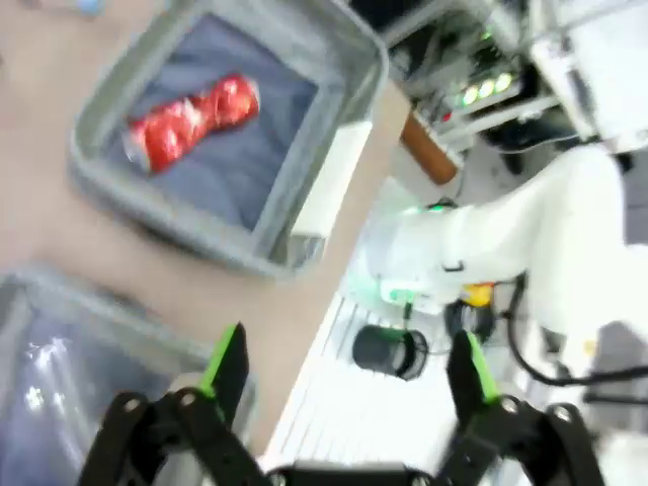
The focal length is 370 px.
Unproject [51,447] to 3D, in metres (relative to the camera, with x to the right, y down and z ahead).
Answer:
(-0.252, 0.184, 0.235)

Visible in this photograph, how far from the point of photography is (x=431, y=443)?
27.70 inches

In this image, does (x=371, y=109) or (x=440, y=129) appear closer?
(x=371, y=109)

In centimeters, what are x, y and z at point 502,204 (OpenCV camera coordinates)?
(23.6, -5.8, 44.3)

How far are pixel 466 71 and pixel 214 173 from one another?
1.395 m

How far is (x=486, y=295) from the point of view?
0.697 metres

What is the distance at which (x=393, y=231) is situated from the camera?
596 millimetres

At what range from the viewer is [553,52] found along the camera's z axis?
1.077m

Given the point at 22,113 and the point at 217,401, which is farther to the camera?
the point at 22,113

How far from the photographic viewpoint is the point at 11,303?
0.210m

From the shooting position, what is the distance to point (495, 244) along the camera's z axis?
44.7 cm

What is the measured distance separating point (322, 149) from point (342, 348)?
0.348 m

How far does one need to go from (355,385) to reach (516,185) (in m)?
2.263

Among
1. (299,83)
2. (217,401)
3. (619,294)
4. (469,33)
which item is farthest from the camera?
(469,33)

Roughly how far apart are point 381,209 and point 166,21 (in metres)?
0.458

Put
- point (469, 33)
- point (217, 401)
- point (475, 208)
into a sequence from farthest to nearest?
point (469, 33) > point (475, 208) > point (217, 401)

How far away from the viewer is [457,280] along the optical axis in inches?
20.65

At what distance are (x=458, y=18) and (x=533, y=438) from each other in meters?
1.552

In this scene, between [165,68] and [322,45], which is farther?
[322,45]

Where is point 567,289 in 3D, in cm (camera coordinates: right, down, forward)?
(26.5, 4.4, 33.8)

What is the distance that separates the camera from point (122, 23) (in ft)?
0.989

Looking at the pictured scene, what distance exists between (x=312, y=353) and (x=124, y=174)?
15.54 inches

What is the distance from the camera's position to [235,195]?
359mm
